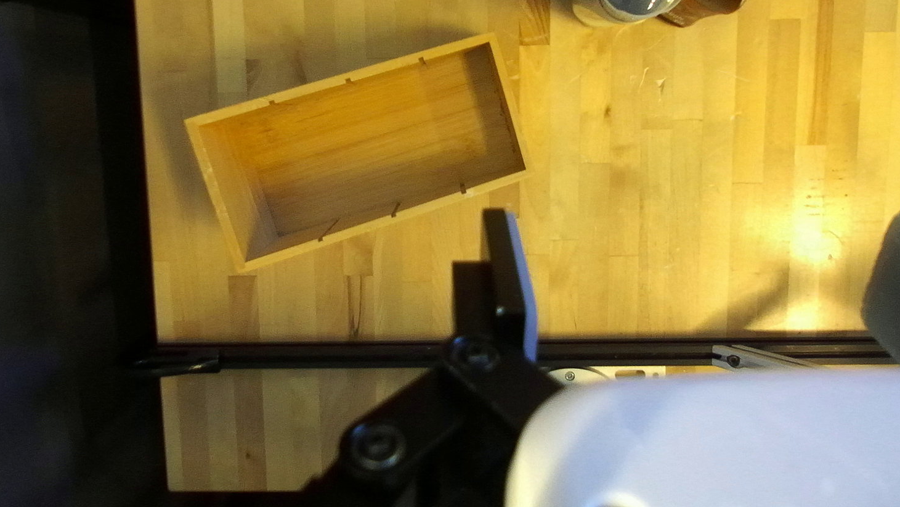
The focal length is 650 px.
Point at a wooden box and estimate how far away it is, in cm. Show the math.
Location: (357, 137)
Edge pixels: (211, 199), (505, 97)
Size in pixels = sqrt((505 - 211)^2 + (199 - 97)^2) = 311 px
True size ≈ 26.7 cm
Depth = focal length * true size / size in pixels = 650 * 26.7 / 311 = 55.8 cm
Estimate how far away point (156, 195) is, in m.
0.62
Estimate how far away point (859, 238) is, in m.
0.61
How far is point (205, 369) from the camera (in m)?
0.61
